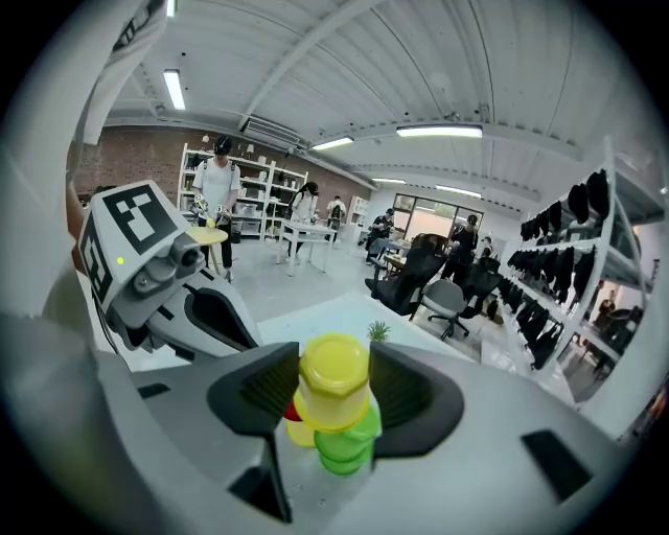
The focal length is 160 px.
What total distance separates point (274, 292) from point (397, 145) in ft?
12.16

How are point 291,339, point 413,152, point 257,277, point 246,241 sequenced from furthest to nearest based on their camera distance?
1. point 246,241
2. point 413,152
3. point 257,277
4. point 291,339

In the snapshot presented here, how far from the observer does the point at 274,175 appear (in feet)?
11.45

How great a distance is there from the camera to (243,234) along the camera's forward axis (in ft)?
11.25

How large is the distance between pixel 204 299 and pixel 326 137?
433.4cm

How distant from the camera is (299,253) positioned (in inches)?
139.38

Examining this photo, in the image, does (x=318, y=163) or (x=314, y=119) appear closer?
(x=314, y=119)

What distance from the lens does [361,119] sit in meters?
2.20

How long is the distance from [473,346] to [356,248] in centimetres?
421.2

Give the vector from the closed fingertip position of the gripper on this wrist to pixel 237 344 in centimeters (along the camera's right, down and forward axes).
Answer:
(-7.9, 1.8, 1.2)

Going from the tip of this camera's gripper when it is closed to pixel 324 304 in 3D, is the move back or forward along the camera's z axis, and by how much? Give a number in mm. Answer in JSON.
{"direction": "forward", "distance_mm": 476}

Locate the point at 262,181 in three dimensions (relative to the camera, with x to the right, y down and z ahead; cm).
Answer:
(-169.1, -196.9, 327.7)

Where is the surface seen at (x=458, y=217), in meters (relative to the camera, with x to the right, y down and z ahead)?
(4.001, -1.511, 4.205)

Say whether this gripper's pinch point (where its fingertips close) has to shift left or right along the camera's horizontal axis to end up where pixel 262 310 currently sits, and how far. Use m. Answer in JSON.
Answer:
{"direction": "left", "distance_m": 0.772}

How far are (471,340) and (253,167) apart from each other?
17.936ft

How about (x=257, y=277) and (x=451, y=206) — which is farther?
(x=451, y=206)

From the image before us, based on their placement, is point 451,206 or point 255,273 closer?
point 255,273

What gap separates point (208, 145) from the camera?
2380mm

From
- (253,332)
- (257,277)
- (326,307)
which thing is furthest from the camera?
(257,277)

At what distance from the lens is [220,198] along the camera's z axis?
1406mm

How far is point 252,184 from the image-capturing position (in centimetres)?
339.9

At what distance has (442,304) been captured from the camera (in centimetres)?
140.6

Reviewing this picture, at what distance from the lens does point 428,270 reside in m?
1.27

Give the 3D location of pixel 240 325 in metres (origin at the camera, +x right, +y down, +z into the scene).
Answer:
(-0.091, 0.059, 0.135)

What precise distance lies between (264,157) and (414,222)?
4960 millimetres

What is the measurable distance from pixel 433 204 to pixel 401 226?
1.33 m

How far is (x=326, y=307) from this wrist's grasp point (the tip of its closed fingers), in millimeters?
472
